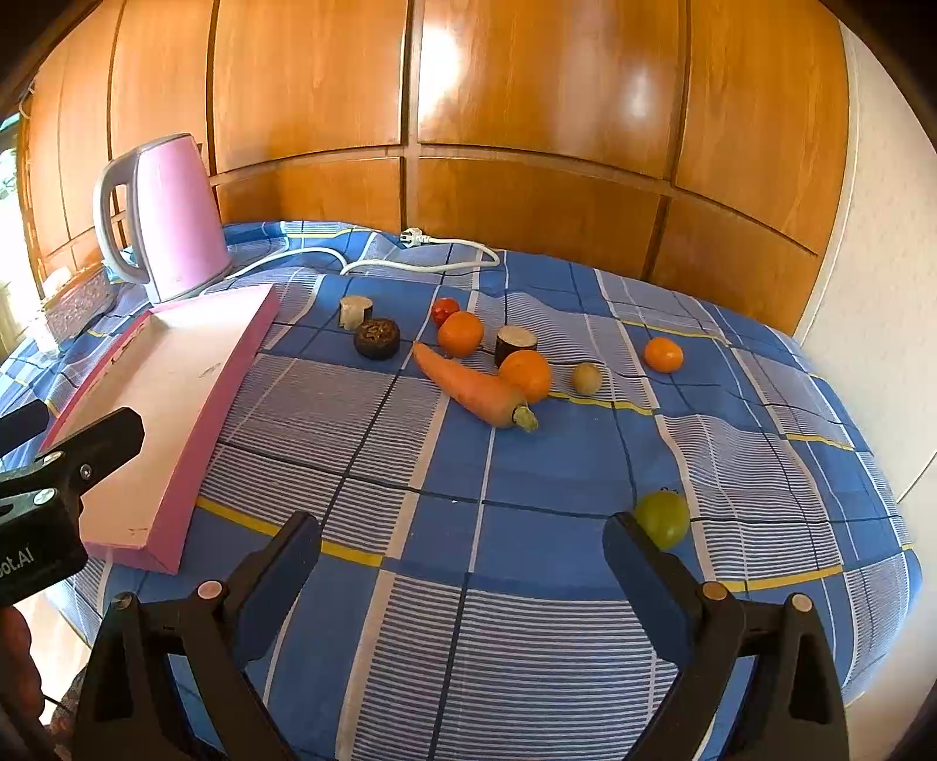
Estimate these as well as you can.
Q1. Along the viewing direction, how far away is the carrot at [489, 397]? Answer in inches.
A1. 9.1 inches

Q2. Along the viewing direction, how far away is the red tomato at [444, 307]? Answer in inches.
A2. 12.7 inches

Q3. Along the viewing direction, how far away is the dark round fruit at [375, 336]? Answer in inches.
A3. 11.0 inches

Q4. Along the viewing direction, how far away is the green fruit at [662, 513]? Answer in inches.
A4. 6.4 inches

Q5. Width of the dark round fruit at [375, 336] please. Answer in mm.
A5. 38 millimeters

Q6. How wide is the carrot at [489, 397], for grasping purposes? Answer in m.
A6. 0.026 meters

